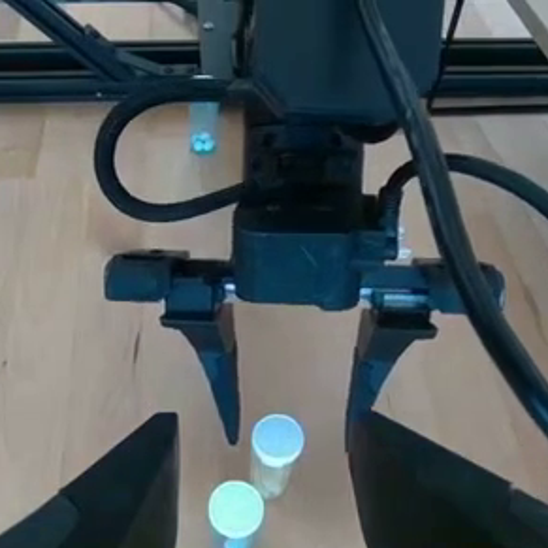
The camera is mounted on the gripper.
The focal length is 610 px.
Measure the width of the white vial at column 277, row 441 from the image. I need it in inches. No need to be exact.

1 in

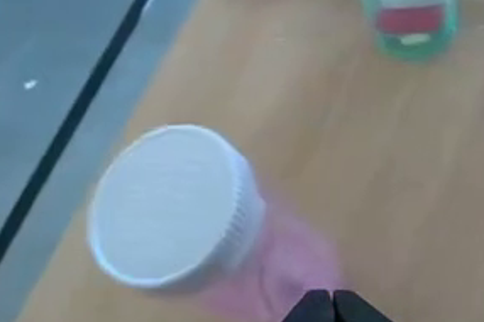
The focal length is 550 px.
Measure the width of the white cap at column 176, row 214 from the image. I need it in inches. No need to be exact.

1 in

